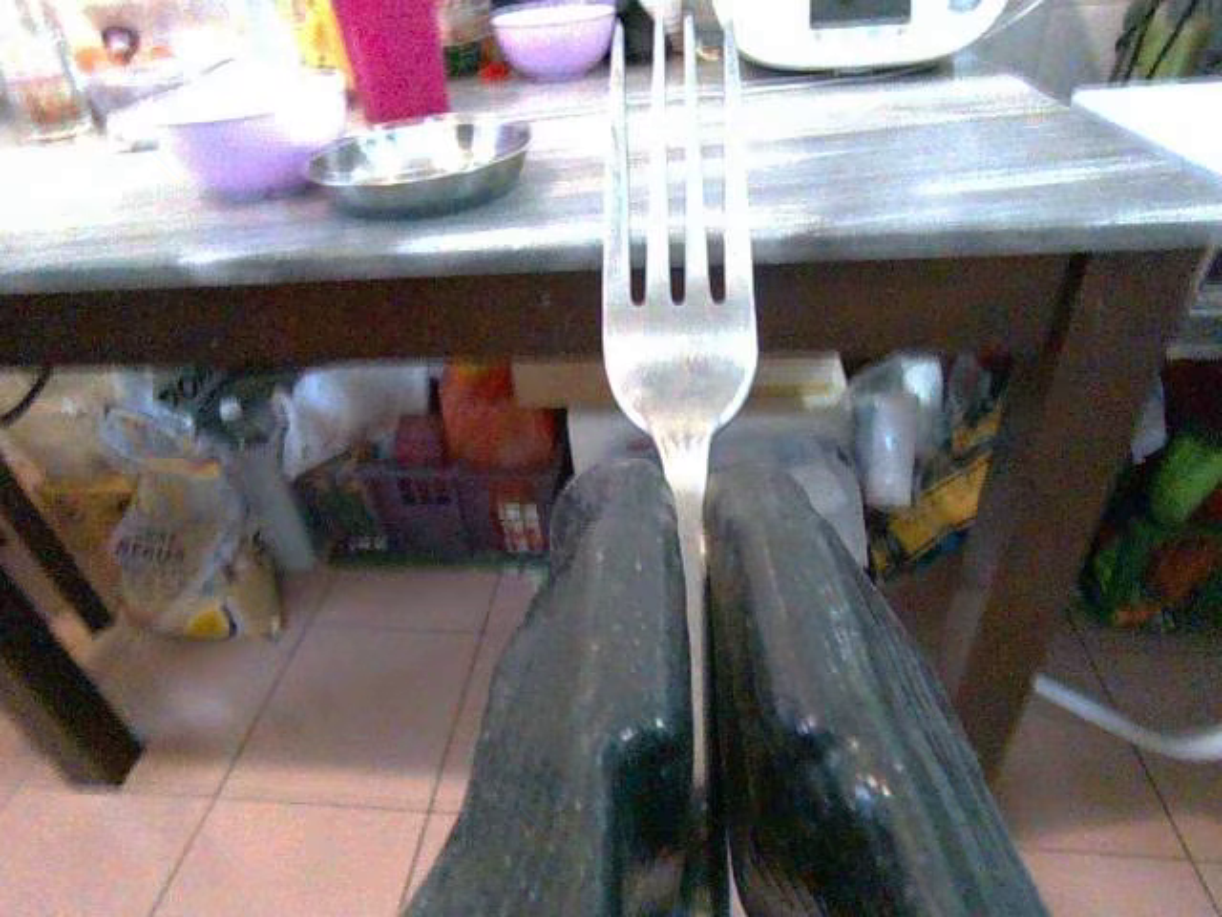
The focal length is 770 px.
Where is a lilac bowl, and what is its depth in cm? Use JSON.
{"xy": [249, 138], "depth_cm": 52.0}
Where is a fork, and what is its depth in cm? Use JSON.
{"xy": [676, 358], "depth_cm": 11.8}
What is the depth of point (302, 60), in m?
0.995
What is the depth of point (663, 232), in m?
0.140
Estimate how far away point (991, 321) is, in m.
0.484
